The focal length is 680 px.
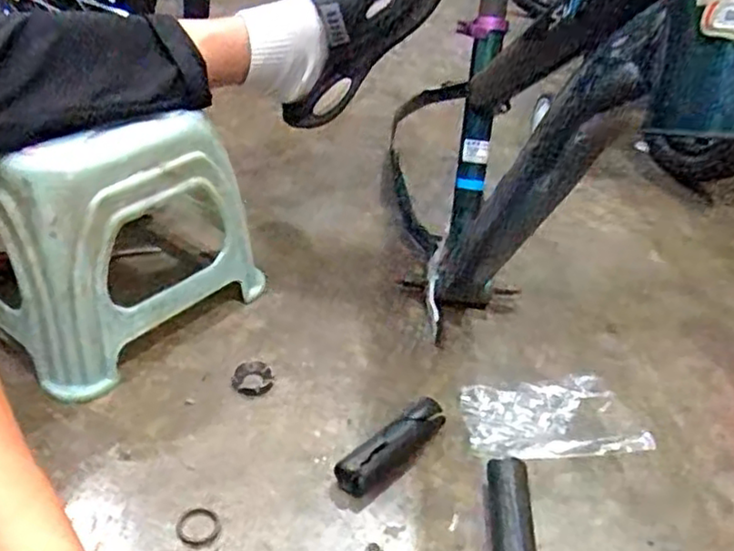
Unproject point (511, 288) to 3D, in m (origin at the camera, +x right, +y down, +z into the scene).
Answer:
(0.167, 0.015, 0.810)

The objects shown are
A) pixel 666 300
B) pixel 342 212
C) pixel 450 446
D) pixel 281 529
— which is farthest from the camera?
pixel 342 212

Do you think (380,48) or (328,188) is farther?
(328,188)

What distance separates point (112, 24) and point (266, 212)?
354mm

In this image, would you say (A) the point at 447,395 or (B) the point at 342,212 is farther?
(B) the point at 342,212

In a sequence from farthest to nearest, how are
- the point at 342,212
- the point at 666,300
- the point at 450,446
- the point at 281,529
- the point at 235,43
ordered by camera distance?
the point at 342,212 > the point at 666,300 > the point at 235,43 > the point at 450,446 > the point at 281,529

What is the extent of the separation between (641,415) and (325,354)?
308 mm

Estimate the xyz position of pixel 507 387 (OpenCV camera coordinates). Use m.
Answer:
(0.139, 0.111, 0.689)

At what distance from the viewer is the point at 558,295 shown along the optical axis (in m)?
0.833

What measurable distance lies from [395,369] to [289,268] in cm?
21.6

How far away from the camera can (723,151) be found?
3.422ft

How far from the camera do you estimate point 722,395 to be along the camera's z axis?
0.718m

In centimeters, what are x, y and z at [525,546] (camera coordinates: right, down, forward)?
(11.8, 20.5, 52.2)

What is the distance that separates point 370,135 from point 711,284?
563 mm

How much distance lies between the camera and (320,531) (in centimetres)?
54.1

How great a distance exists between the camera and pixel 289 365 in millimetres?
687

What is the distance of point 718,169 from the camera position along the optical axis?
107.1cm

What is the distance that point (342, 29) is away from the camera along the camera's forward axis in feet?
2.422

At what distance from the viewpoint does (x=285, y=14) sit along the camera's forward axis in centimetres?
73.7

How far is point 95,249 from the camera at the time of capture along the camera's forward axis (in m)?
0.581

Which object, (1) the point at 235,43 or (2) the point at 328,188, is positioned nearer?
(1) the point at 235,43

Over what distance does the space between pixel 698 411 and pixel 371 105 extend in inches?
31.35

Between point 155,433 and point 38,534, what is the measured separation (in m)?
0.351
